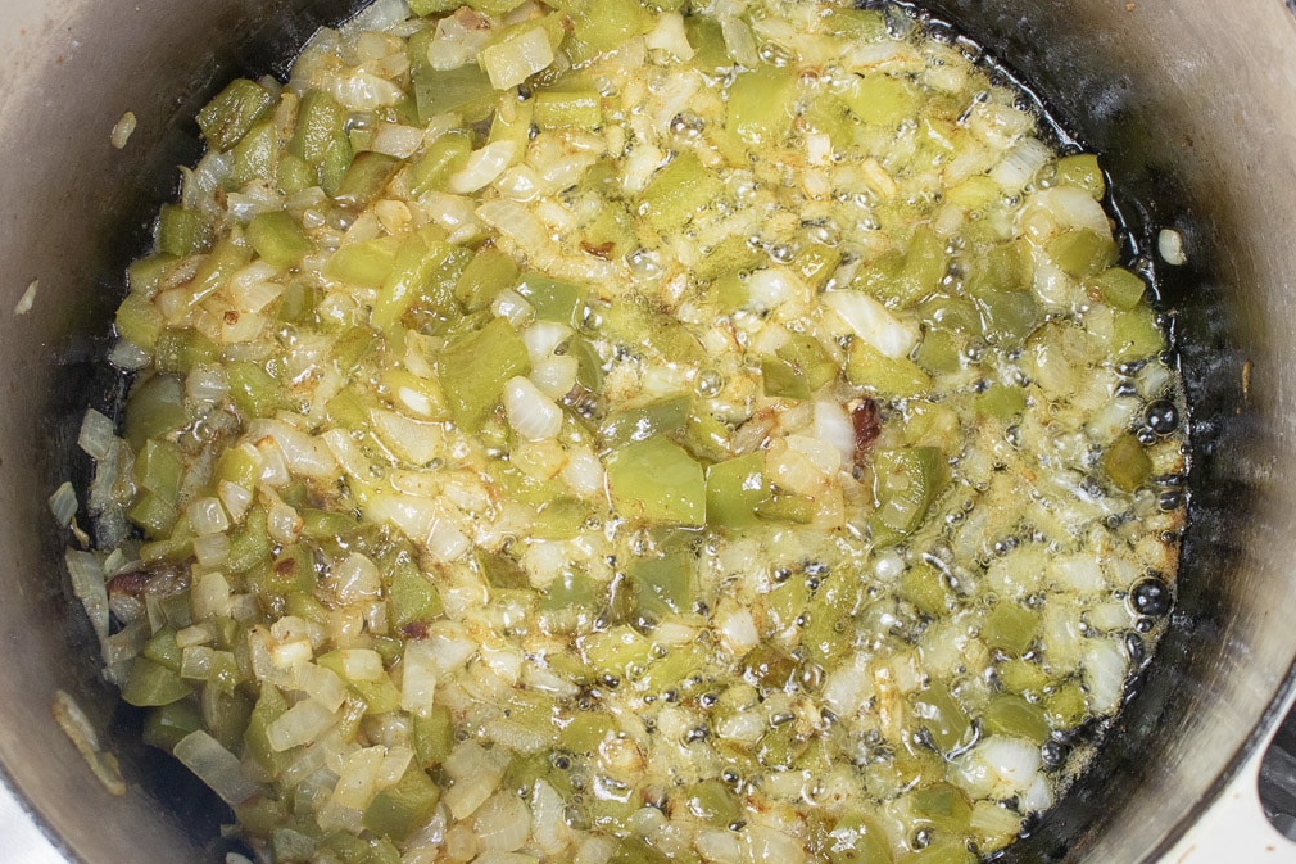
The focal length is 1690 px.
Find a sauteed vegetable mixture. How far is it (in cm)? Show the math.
Location: (630, 471)
Edge pixels: (107, 641), (1146, 302)
Span in the image = sqrt((1146 - 107)^2 + (641 - 302)^2) = 1093 px
Actual span ≈ 20.7 cm
Distance from the camera = focal length * actual span / span in the image = 1690 * 20.7 / 1093 = 32.0 cm
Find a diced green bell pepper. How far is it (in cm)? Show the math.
Location: (657, 483)
Edge pixels: (606, 456), (706, 509)
Span in the image = sqrt((706 - 606)^2 + (509 - 456)^2) = 113 px
Actual span ≈ 2.1 cm
Distance from the camera = focal length * actual span / span in the image = 1690 * 2.1 / 113 = 31.4 cm
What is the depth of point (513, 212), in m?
0.32
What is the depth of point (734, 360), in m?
0.32
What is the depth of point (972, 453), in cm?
32.4
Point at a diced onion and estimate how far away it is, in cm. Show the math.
Location: (873, 322)
Edge pixels: (827, 292), (914, 347)
Span in the image = sqrt((914 - 827)^2 + (347 - 292)^2) = 103 px
Actual span ≈ 2.0 cm
Distance from the camera = focal length * actual span / span in the image = 1690 * 2.0 / 103 = 32.8 cm
